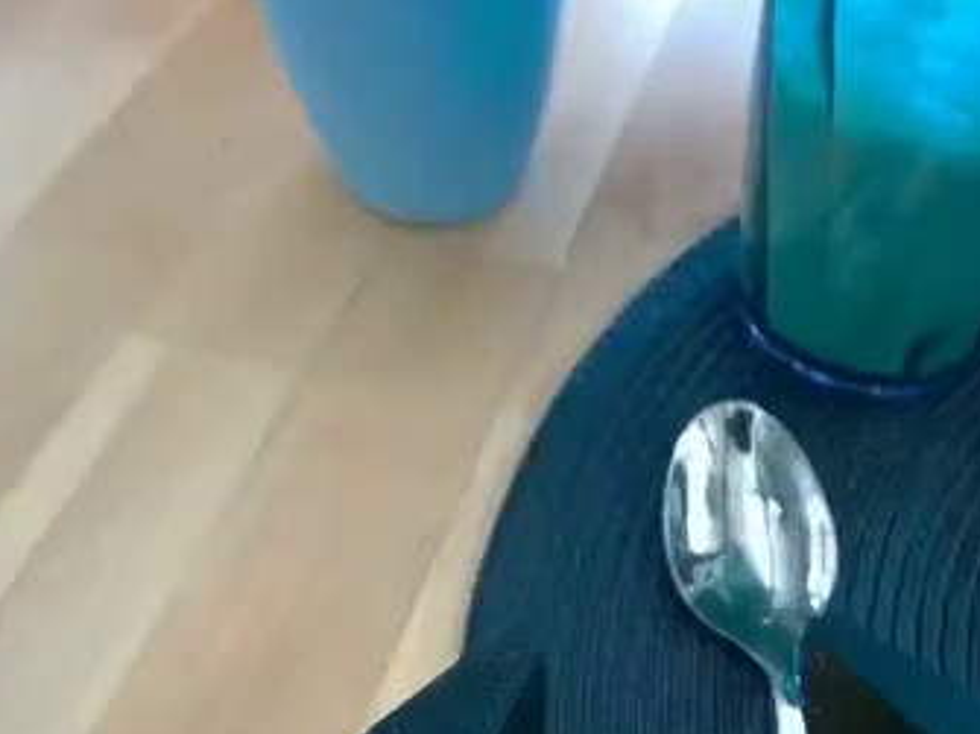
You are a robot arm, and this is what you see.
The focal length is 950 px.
If the image were wrongly displayed as its mirror image, which way would one look from the matte blue cup seen at (408,71) to find the shiny metal spoon seen at (753,554), right or left?
Left
If a box is put right beside the matte blue cup seen at (408,71) on its right-hand side in the picture, is it horizontally closer to the shiny metal spoon seen at (753,554) than the matte blue cup seen at (408,71) is?
Yes
